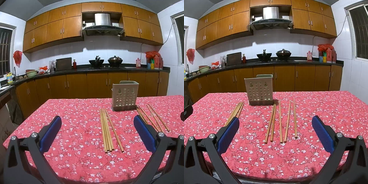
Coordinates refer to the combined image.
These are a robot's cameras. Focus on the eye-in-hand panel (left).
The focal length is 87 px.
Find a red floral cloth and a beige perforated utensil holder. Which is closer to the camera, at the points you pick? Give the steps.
Red floral cloth: pixel (77, 127), depth: about 32.6 cm
Beige perforated utensil holder: pixel (124, 95), depth: about 41.6 cm
Depths: 32.6 < 41.6
Closer to the camera: red floral cloth
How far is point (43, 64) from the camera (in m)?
1.941
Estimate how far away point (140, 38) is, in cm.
152.7
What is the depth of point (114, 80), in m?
1.572
